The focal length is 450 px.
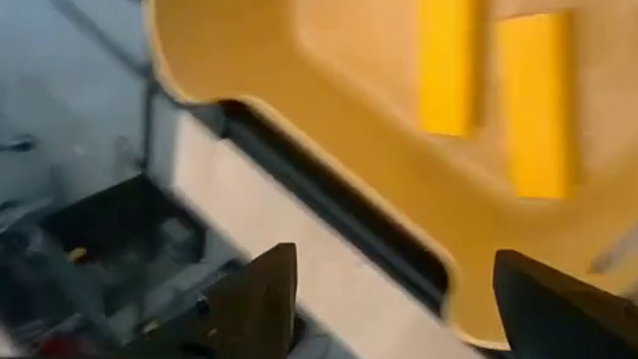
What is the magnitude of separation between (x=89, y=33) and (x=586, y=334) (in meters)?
2.302

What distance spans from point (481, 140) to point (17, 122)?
3382mm

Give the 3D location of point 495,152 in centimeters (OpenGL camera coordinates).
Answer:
(8.3, 1.3, -20.3)

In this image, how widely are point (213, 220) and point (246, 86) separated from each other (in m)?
0.187

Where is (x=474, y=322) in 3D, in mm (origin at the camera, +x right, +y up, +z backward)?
(57, -53, -158)

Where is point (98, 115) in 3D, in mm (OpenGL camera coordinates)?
(-1049, 306, -2270)

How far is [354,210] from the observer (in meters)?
0.261

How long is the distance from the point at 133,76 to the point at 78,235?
2.311 ft

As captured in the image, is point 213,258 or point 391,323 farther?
point 213,258

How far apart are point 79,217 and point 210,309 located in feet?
7.220

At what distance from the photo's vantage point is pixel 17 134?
3040 mm

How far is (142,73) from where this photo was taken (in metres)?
1.899

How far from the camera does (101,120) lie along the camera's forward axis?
89.64 inches

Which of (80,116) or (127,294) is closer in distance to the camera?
(127,294)

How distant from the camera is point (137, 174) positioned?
2.268 meters

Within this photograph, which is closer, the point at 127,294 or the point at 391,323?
the point at 391,323

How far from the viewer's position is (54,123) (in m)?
2.633

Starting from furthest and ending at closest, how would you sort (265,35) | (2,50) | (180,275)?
(2,50), (180,275), (265,35)

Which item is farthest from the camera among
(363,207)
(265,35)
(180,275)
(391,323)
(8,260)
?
(8,260)

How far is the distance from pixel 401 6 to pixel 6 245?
357.7 centimetres

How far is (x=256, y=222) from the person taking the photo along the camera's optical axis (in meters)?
0.347

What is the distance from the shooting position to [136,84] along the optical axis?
196.2 cm

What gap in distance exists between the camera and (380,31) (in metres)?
0.217
